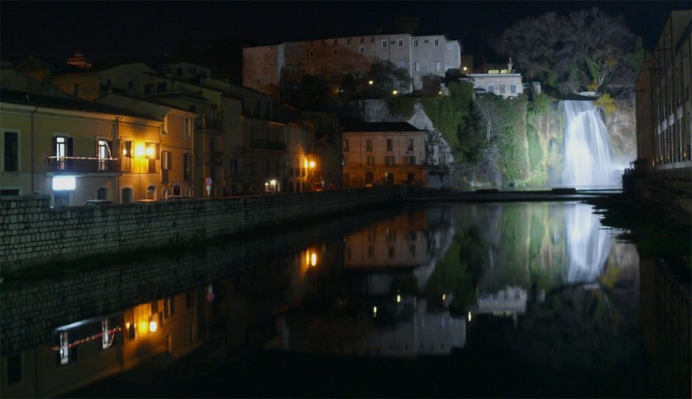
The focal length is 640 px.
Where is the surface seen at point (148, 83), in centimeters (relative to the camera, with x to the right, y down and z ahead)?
(-1325, -779, 4275)

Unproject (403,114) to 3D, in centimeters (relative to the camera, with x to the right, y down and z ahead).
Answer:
(714, -1052, 7875)

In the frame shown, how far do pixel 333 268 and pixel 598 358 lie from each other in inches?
464

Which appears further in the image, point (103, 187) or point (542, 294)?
point (103, 187)

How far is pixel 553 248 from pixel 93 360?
19.0 m

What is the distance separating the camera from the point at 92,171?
28.9 metres

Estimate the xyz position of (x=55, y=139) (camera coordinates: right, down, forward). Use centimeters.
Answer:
(-1225, -254, 2691)

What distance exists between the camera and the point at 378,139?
2879 inches

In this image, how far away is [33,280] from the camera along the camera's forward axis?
706 inches

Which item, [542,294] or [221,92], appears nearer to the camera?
[542,294]

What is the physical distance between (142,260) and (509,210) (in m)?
31.9

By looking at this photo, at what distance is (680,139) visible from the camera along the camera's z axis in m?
30.3

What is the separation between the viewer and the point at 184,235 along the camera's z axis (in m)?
25.9

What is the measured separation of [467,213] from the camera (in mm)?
45875

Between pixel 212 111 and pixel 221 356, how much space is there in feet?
111

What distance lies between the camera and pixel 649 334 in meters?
11.5

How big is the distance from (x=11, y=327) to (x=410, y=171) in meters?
62.9

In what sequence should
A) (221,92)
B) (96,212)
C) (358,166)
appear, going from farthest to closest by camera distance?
(358,166)
(221,92)
(96,212)

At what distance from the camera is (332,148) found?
65.4 metres

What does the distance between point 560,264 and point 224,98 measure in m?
29.1

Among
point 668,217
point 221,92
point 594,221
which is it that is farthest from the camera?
point 221,92

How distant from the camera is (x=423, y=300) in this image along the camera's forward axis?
15.6 m

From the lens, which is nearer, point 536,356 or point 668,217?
point 536,356
